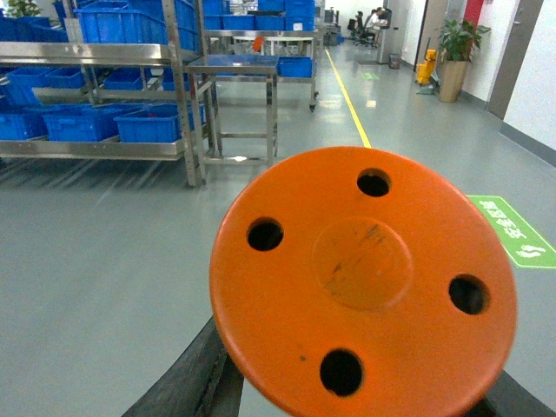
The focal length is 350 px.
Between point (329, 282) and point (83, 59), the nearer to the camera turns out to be point (329, 282).
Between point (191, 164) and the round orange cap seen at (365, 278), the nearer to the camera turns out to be the round orange cap seen at (365, 278).
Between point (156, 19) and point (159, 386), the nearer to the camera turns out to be point (159, 386).
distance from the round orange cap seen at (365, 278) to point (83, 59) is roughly 224.2 cm
